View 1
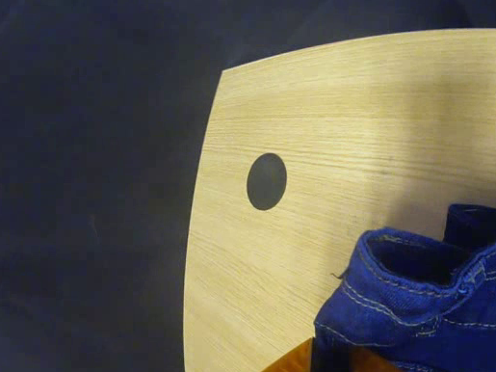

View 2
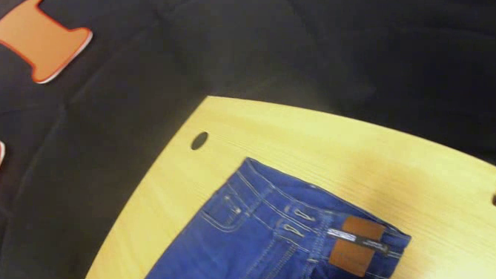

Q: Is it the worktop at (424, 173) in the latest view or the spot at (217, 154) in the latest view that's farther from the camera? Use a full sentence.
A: Depth comparison of the worktop at (424, 173) in the latest view and the spot at (217, 154) in the latest view: the farther is the spot at (217, 154) in the latest view.
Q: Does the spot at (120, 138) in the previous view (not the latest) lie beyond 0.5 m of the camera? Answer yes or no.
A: no
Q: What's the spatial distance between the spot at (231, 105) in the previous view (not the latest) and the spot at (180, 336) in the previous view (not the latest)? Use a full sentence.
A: The spot at (231, 105) in the previous view (not the latest) and the spot at (180, 336) in the previous view (not the latest) sit about 0.363 m from each other.
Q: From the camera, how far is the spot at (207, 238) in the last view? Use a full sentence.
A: The spot at (207, 238) in the last view sits 0.329 m from the camera.
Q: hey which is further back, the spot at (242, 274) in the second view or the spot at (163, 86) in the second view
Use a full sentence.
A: For the spot at (242, 274) in the second view versus the spot at (163, 86) in the second view, the deeper object is the spot at (163, 86) in the second view.
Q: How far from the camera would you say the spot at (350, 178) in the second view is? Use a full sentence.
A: The estimated depth of the spot at (350, 178) in the second view from the camera is 0.276 m.
